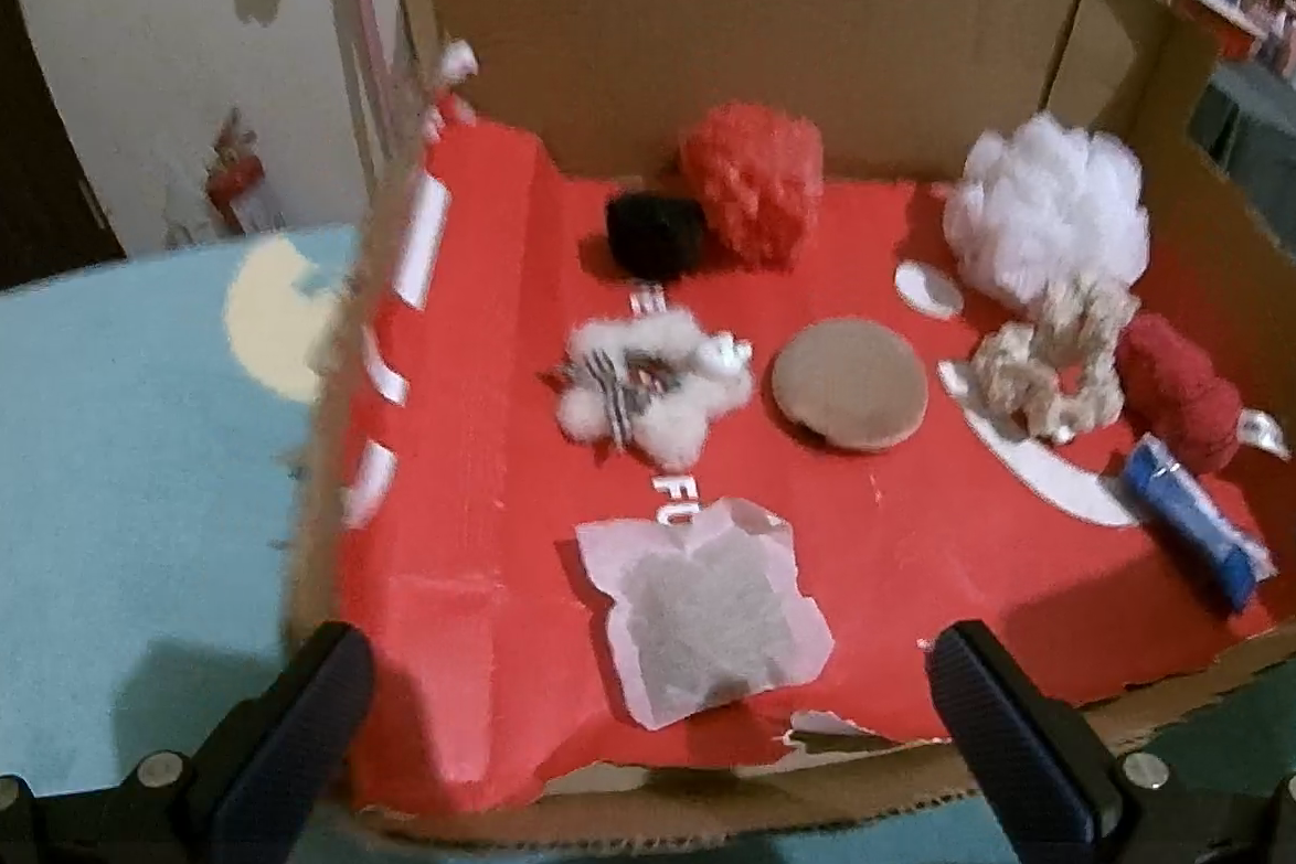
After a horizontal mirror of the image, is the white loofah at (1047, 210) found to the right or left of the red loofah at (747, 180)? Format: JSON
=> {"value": "left"}
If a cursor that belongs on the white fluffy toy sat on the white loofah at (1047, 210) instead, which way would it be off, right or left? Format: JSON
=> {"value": "right"}
